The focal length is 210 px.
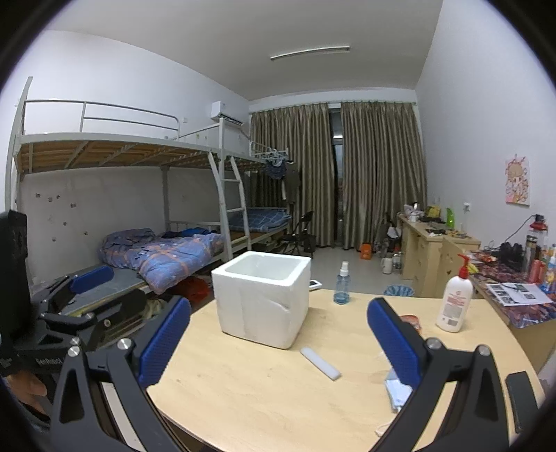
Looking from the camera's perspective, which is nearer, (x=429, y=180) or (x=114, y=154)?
(x=114, y=154)

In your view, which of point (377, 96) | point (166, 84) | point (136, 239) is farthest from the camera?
point (377, 96)

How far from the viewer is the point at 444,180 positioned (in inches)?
81.34

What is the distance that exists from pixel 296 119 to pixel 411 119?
2.14 meters

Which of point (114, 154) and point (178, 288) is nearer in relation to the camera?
point (114, 154)

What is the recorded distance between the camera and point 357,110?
10.202 feet

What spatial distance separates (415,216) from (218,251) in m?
2.34

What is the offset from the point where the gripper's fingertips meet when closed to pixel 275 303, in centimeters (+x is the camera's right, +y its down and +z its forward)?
(-0.7, 8.8, 25.6)

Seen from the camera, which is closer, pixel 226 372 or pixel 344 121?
pixel 226 372

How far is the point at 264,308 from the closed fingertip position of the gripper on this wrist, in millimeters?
287

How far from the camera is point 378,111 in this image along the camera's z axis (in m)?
2.97

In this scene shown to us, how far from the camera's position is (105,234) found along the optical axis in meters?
1.66

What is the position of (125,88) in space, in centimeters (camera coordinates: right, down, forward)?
(-177.2, -171.9, 152.2)

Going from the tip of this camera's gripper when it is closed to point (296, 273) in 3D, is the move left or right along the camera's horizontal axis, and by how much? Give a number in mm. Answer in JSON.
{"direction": "right", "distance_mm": 35}

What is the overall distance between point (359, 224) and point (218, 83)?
355.8cm

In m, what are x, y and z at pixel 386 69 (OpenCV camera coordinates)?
(1.702, -2.636, 2.245)

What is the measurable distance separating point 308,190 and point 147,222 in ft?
8.88

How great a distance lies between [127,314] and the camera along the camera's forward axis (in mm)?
108

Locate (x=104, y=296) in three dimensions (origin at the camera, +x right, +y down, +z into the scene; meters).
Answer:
(-1.125, 0.385, 1.000)

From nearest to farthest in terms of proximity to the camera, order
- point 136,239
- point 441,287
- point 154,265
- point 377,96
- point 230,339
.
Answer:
1. point 230,339
2. point 441,287
3. point 154,265
4. point 136,239
5. point 377,96

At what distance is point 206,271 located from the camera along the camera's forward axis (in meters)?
2.40

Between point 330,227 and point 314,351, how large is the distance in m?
3.46

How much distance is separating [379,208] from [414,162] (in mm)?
1059

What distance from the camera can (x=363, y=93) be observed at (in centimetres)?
301.9

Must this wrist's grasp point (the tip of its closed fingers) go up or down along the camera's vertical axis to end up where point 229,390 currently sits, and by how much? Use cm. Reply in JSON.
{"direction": "down", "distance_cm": 23.0}

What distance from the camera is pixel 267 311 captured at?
1.297 ft

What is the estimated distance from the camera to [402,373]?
6.3 centimetres
